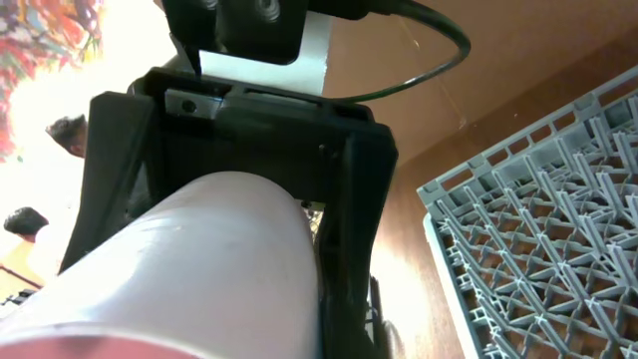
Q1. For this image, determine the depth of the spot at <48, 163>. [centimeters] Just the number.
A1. 252.2

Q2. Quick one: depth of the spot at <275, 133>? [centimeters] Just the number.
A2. 12.9

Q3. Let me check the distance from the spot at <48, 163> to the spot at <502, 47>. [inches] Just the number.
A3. 122.3

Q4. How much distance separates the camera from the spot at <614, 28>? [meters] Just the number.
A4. 0.720

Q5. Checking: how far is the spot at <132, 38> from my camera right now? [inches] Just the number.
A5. 80.0

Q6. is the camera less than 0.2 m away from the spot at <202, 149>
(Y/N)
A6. Y

